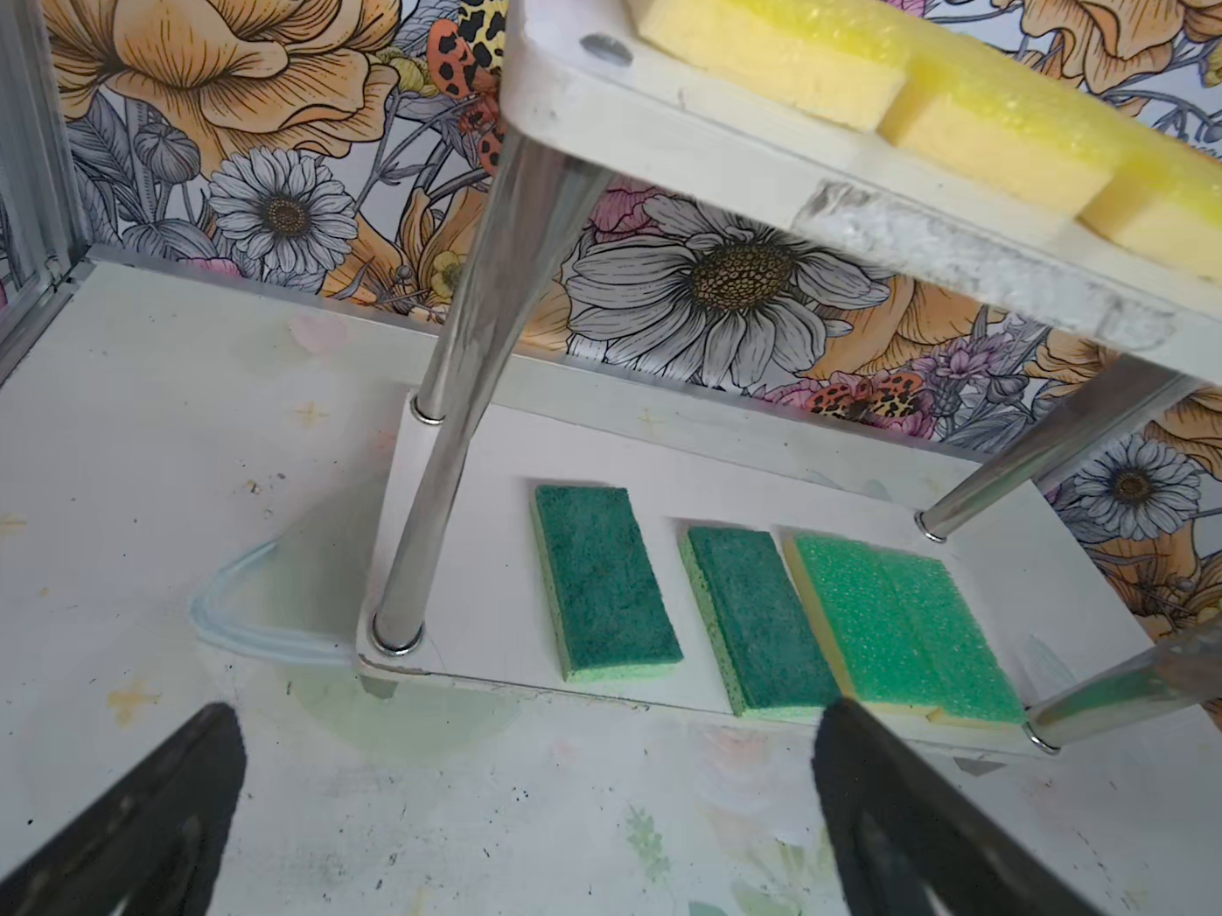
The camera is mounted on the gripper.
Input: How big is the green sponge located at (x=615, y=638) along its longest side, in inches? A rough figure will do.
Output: around 5in
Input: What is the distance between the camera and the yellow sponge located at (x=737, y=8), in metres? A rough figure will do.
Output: Approximately 0.14m.
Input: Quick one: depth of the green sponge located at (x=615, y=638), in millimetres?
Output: 336mm from the camera.
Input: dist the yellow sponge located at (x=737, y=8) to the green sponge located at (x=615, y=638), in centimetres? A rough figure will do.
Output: ~29cm
